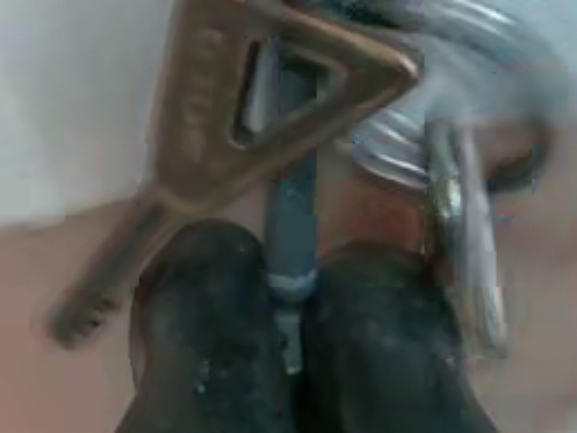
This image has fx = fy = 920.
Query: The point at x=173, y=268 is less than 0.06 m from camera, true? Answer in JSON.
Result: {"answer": false}
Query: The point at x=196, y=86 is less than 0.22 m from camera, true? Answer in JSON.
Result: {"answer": true}
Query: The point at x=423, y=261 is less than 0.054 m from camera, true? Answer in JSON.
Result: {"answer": false}
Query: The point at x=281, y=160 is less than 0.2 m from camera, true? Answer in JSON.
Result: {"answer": true}
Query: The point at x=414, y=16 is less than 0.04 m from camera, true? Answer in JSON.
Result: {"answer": false}
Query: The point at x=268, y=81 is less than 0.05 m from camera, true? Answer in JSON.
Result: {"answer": false}
